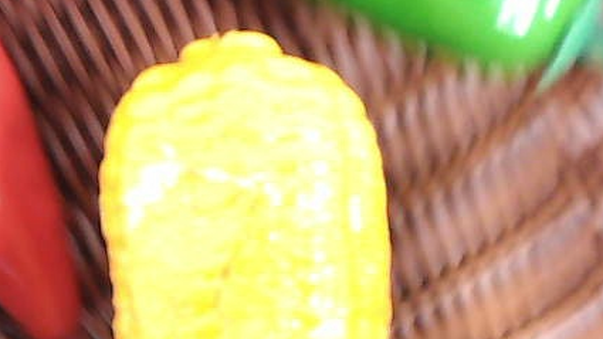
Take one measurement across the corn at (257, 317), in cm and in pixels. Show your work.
Real span ~ 4.2 cm
Edge pixels: (112, 321), (390, 315)
Apparent span = sqrt((390 - 112)**2 + (321 - 315)**2) = 278 px
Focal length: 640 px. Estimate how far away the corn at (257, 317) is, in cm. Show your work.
Distance = focal length * real span / apparent span = 640 * 4.2 / 278 = 9.7 cm
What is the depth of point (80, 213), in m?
0.152
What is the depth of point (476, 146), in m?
0.155
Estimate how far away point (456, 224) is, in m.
0.157
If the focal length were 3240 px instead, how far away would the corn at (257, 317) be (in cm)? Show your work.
Distance = focal length * real span / apparent span = 3240 * 4.2 / 278 = 48.9 cm
